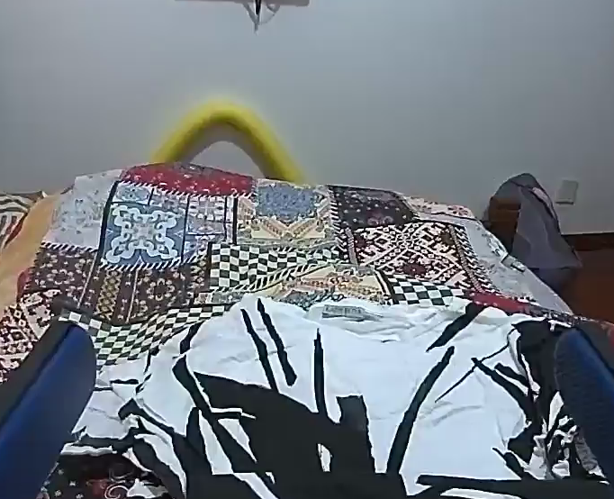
The depth of the spot at pixel column 414, row 31 is 1.6 metres.
Looking through the camera, the spot at pixel column 483, row 188 is about 1.9 metres away.
Of the spot at pixel column 98, row 473 and the spot at pixel column 446, row 140, the one nearer the lens is the spot at pixel column 98, row 473.
The spot at pixel column 32, row 93 has a depth from the camera of 1.6 metres.
A string stretched from the spot at pixel column 29, row 164 to the spot at pixel column 98, row 473 would measure 1.5 metres.
